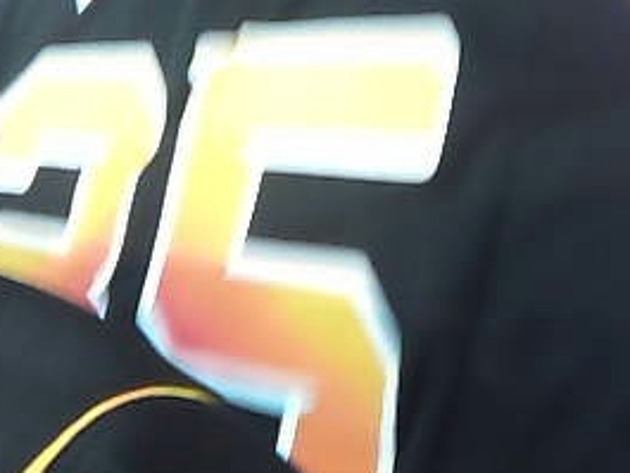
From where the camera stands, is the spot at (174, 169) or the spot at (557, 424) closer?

spot at (557, 424)

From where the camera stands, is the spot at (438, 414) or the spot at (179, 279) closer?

spot at (438, 414)

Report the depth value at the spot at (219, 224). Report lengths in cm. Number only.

34.6

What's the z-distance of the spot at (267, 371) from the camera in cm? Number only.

32.3

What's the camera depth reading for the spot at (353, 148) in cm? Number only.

32.2

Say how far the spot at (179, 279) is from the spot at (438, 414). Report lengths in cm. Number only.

10.5

